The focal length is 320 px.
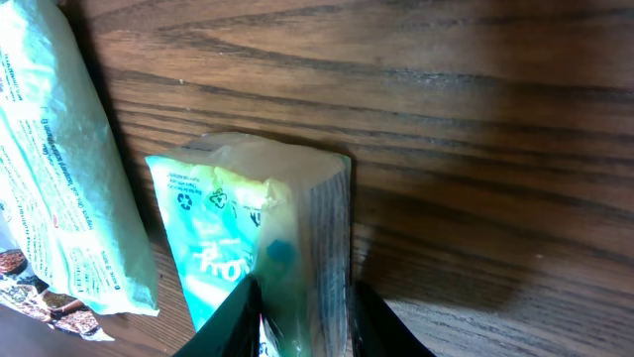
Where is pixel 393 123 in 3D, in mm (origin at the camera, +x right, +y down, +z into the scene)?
(19, -13, 76)

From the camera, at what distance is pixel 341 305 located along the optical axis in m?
0.093

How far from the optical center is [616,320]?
0.071m

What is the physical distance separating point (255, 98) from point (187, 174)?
0.028m

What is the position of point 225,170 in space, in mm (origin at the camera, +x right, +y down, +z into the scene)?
(-22, -2, 78)

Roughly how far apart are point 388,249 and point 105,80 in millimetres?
115

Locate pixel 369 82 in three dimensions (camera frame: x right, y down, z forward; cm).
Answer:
(1.3, -2.2, 7.5)

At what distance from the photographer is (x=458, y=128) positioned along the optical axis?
70 mm

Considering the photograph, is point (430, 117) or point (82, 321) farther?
point (82, 321)

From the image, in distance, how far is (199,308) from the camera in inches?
4.10

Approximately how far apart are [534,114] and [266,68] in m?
0.062

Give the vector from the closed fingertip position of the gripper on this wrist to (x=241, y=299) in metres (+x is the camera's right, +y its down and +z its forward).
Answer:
(-0.017, -0.005, -0.018)

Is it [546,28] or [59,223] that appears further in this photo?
[59,223]

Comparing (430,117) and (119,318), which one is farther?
(119,318)

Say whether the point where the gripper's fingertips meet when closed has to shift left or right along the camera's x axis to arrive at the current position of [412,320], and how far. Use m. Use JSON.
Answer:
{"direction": "right", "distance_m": 0.030}

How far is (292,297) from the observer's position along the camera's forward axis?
0.077m

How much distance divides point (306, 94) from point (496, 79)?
4.3 centimetres

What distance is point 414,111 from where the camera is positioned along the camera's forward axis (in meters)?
0.073

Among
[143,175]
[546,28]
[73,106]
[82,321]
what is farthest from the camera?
[82,321]

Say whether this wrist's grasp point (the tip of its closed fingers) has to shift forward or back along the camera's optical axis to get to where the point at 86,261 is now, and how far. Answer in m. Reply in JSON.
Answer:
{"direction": "forward", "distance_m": 0.026}

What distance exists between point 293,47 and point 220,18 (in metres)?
0.023

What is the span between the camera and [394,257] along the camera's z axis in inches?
3.54

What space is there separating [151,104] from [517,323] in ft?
0.420

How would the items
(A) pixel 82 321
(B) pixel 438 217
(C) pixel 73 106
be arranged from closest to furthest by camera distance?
(B) pixel 438 217, (C) pixel 73 106, (A) pixel 82 321

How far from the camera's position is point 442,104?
2.73 inches

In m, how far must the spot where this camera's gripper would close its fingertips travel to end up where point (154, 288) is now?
0.076

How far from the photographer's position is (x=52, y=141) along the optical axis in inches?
4.09
